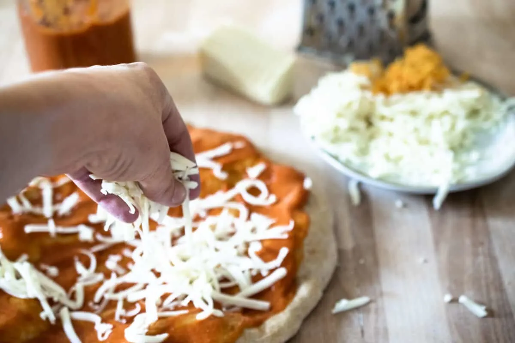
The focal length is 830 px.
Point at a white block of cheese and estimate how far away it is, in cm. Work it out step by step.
Location: (247, 65)
Edges: (203, 43), (291, 88)
Size in the image = sqrt((291 - 203)^2 + (88 - 43)^2) = 99 px
Actual size ≈ 8.5 cm
Distance = focal length * actual size / size in the image = 830 * 8.5 / 99 = 71.3 cm
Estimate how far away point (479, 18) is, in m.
0.827
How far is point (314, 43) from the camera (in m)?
0.766
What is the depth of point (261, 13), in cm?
84.0
